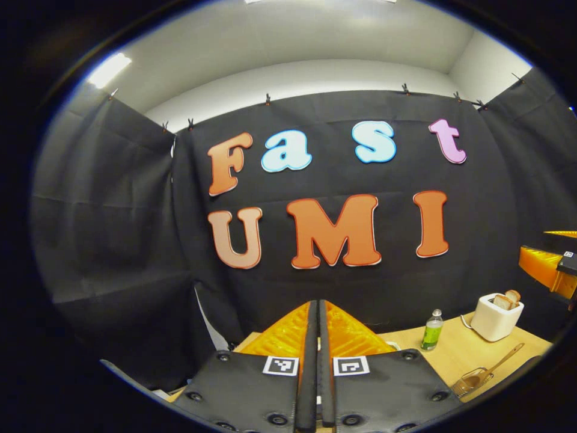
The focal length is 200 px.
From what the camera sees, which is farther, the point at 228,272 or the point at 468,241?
the point at 228,272

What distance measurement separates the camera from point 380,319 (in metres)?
0.639

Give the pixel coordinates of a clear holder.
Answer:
(464,389)

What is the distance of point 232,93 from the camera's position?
1051 mm

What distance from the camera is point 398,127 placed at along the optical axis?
65.9cm

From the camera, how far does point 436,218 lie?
1.949 feet

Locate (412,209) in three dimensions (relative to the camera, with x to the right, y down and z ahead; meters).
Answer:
(0.474, -0.032, 0.631)

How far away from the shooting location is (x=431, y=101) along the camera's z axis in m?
0.605

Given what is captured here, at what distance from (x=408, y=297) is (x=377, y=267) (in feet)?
0.727

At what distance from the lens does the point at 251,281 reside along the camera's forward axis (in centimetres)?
85.3

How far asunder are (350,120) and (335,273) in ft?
2.501

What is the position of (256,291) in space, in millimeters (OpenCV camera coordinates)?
(-158, 402, 839)

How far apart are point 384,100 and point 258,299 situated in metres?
1.254

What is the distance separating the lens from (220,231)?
0.919 metres

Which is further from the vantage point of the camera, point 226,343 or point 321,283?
point 226,343

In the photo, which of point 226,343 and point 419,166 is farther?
point 226,343

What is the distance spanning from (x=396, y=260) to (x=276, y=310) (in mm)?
594

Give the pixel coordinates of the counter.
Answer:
[471, 352]

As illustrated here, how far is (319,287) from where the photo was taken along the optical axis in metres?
0.735
